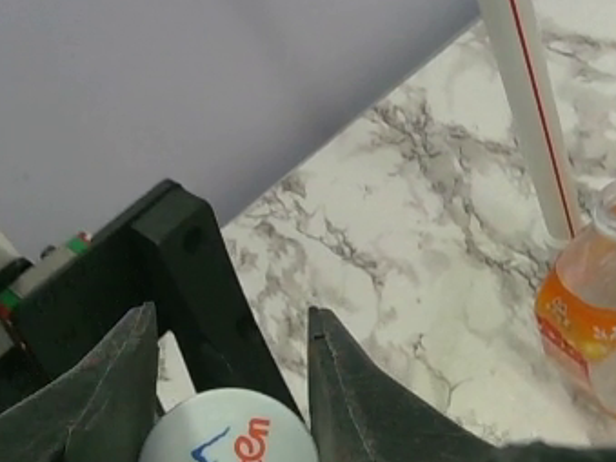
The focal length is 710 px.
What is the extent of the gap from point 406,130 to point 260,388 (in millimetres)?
536

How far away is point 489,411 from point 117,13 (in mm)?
439

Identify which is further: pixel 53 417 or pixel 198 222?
pixel 198 222

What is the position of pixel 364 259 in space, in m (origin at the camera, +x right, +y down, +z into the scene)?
(0.050, 0.025, 0.651)

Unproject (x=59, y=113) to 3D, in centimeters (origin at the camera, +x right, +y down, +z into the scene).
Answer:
(-22.1, -10.4, 61.9)

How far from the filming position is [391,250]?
2.112 ft

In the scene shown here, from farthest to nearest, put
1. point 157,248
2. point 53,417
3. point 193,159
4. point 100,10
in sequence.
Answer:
point 193,159
point 100,10
point 157,248
point 53,417

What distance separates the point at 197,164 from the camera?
2.389ft

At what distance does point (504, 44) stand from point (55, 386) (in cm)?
33.4

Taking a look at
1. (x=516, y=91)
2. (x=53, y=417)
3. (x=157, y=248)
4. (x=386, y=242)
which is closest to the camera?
(x=53, y=417)

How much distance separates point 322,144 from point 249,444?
0.70m

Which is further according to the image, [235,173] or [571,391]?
[235,173]

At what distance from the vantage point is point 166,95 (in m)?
0.67

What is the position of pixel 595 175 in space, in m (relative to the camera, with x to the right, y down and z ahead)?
(0.237, -0.046, 0.602)

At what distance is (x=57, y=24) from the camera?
1.889 ft

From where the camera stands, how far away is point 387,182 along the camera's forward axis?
2.265 ft

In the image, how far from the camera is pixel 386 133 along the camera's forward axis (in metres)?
0.73

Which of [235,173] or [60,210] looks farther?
[235,173]

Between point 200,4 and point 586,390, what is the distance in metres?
0.44

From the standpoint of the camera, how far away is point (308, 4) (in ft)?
2.27

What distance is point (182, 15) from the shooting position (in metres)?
0.63

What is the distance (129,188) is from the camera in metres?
0.70

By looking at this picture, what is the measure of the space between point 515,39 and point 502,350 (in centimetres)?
26.4
